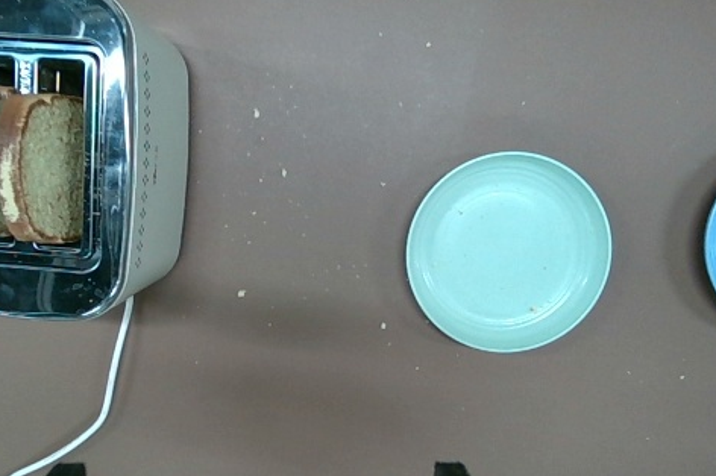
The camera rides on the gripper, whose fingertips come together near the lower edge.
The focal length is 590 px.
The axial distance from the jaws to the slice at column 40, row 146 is 9.7 inches.
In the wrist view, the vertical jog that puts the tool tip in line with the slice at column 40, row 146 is 4.5 inches up.
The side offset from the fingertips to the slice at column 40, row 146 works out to 6.6 inches to the left.
